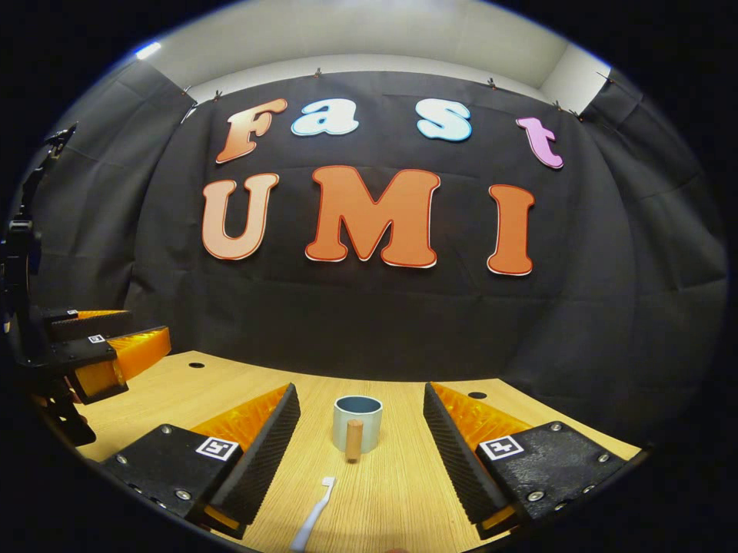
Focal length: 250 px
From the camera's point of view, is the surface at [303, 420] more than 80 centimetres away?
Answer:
no
